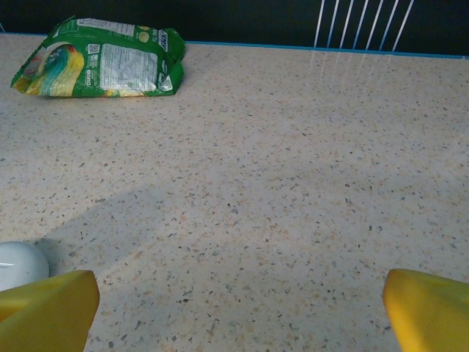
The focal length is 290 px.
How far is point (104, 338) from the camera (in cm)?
15.1
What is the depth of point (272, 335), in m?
0.152
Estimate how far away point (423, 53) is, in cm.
39.8
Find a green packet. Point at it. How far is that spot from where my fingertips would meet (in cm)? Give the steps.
Where the fingertips would meet: at (239, 285), depth: about 9.3 cm
Green packet: at (89, 56), depth: about 30.1 cm
Ahead = object depth - fingertip depth = 30.1 - 9.3 = 20.8 cm
Right of the fingertips: about -15.6 cm
Down from the fingertips: about -16.4 cm
Straight-line distance = sqrt(ahead^2 + right^2 + down^2) = sqrt(20.8^2 + (-15.6)^2 + (-16.4)^2) = 30.7 cm
